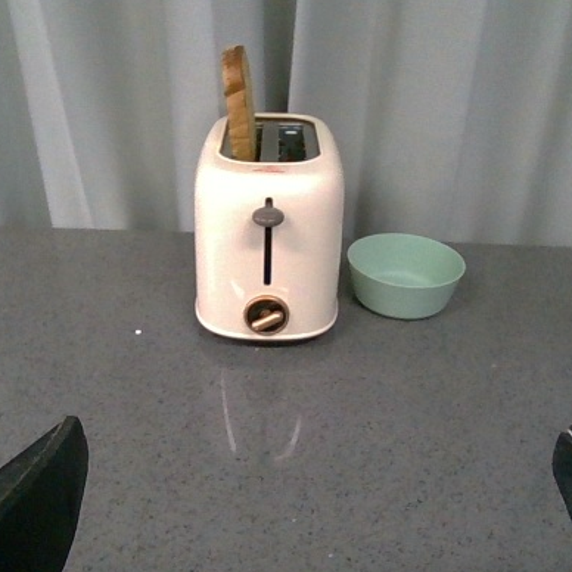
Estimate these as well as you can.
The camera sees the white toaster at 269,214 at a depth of 44.7 centimeters.
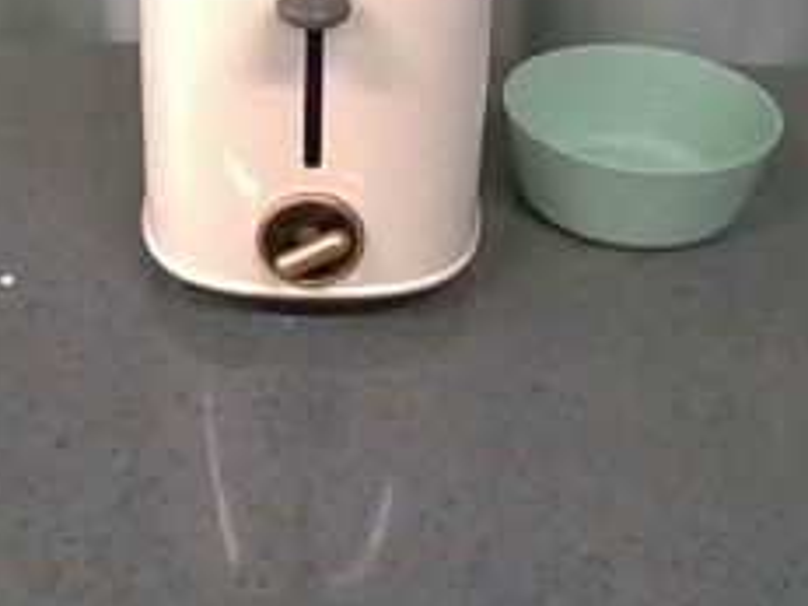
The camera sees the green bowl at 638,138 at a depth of 66.2 centimeters.
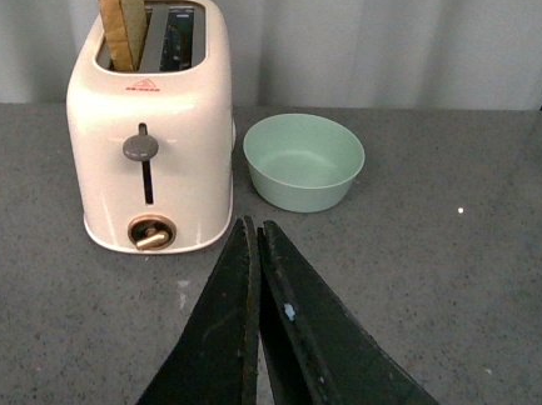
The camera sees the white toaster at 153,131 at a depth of 34.7 centimeters.
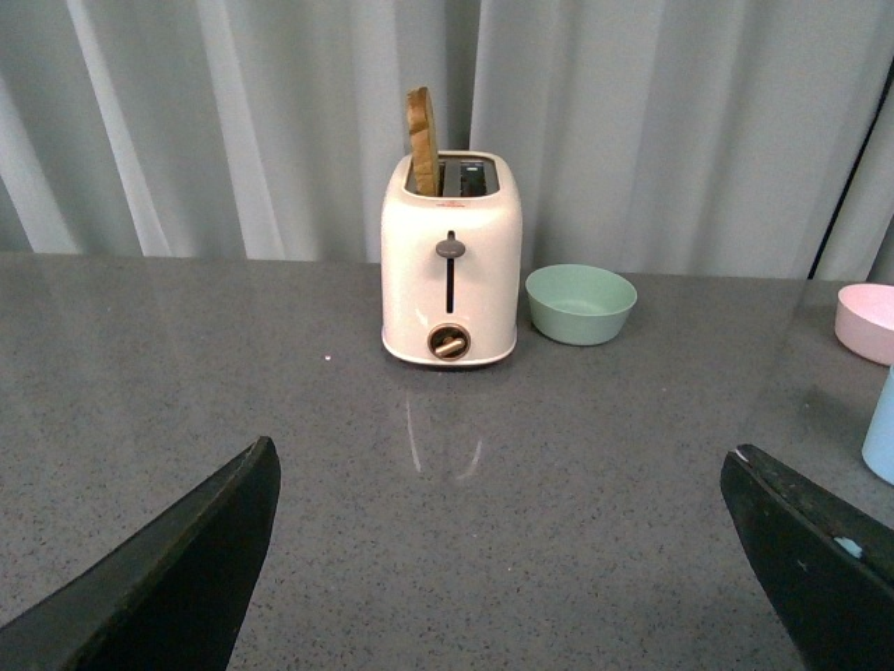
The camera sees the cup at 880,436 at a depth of 42.7 centimeters.
